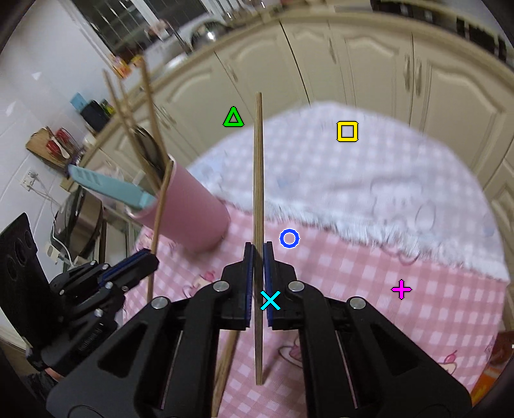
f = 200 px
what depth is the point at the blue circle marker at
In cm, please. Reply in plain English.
It's 20.5 cm away.
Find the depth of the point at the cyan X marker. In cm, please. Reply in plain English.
Depth: 7.6 cm.
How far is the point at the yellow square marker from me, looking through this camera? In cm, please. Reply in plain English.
That's 24.3 cm.
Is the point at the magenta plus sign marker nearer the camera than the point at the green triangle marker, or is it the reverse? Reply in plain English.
Going with the point at the magenta plus sign marker.
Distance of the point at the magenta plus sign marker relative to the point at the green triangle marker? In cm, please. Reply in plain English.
That's roughly 119.6 cm.
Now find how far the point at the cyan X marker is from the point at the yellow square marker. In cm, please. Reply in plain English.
roughly 24.4 cm
